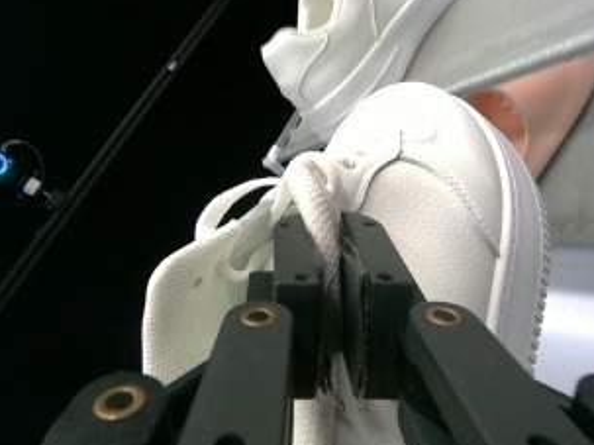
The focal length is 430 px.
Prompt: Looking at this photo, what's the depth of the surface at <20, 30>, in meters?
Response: 1.088

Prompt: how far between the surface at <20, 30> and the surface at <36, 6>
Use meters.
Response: 0.078

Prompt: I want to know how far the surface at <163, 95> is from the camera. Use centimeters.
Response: 126.1

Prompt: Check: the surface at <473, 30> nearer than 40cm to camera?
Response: Yes.

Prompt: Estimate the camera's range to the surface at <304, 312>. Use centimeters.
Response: 8.1

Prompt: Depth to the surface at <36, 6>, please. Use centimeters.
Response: 110.5

